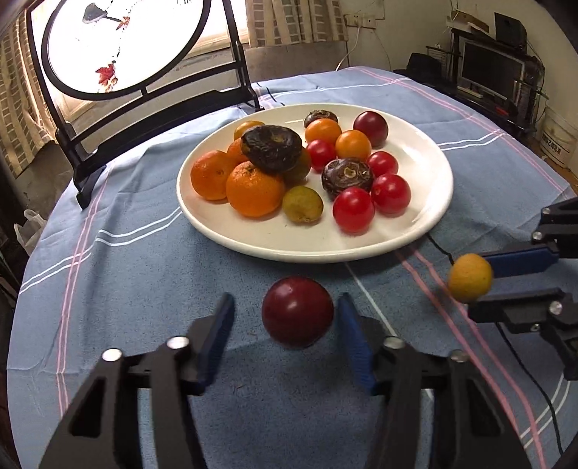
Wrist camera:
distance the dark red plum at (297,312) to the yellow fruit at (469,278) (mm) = 85
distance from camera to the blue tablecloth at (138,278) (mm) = 164
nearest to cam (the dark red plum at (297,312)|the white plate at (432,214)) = dark red plum
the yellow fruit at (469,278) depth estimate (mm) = 83
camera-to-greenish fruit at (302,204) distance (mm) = 160
